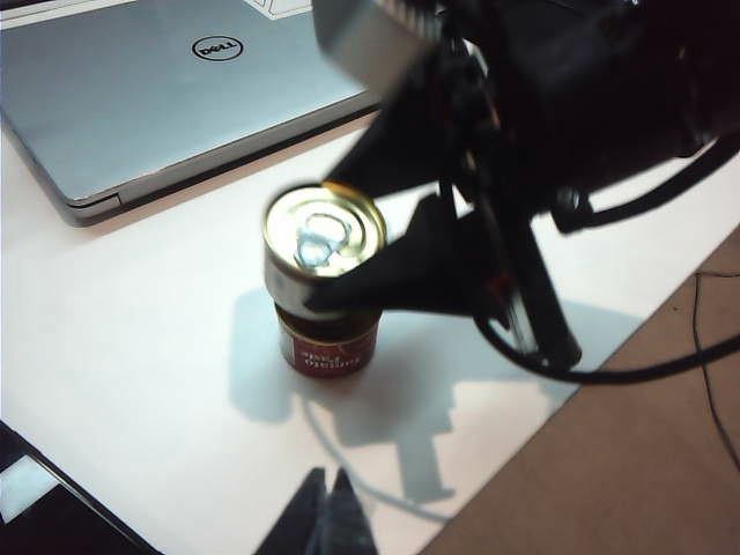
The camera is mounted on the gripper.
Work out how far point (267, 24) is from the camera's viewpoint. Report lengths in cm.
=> 45.1 cm
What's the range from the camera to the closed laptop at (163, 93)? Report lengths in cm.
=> 37.3 cm
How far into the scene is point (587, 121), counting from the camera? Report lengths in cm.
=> 17.2 cm
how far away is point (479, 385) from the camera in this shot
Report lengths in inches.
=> 10.8 in
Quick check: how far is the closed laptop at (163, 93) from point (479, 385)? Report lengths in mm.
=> 295 mm
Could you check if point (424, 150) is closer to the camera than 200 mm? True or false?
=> false
